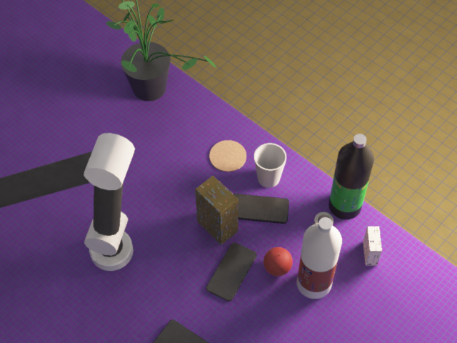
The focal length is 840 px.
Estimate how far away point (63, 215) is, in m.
2.23
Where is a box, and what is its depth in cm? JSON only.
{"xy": [217, 209], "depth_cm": 203.7}
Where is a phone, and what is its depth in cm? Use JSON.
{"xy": [263, 209], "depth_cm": 222.3}
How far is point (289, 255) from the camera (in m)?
2.10
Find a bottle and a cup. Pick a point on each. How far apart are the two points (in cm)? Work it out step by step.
Bottle: at (318, 259), depth ~ 190.9 cm
Cup: at (269, 161), depth ~ 226.7 cm
Difference across the image ~ 24.6 cm
Depth difference = 226.7 - 190.9 = 35.8 cm
Distance = sqrt(difference across the image**2 + depth difference**2) = sqrt(24.6**2 + 35.8**2) = 43.4 cm
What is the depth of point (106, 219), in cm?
194.2
